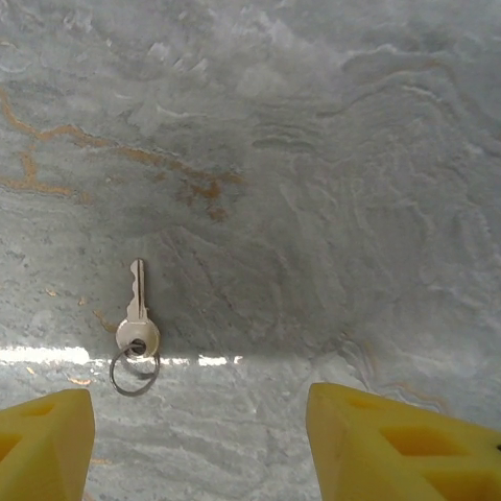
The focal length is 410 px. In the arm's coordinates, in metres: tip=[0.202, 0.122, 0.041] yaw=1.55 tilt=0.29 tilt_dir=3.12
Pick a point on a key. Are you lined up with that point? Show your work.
Key: at (136, 313)
Spot straight below the gripper: (199, 351)
Offset right in the picture ≈ -0.019 m
Offset up in the picture ≈ 0.012 m
Picture right, in the arm's axes = (cos(yaw), sin(yaw)) = (cos(1.55), sin(1.55)) = (0.021, 1.000)
Picture up, in the arm's axes = (-sin(yaw), cos(yaw)) = (-1.000, 0.021)
Move = offset right × picture right + offset up × picture up = -0.019 × (0.021, 1.000) + 0.012 × (-1.000, 0.021) = (-0.012, -0.019) m
Target = tip + move = (0.202, 0.122) + (-0.012, -0.019) = (0.190, 0.103) m
Distance to move = √((-0.012)² + (-0.019)²) = 0.022 m
Lined up (within 0.02 m)? 0.022 ≥ 0.02, so no
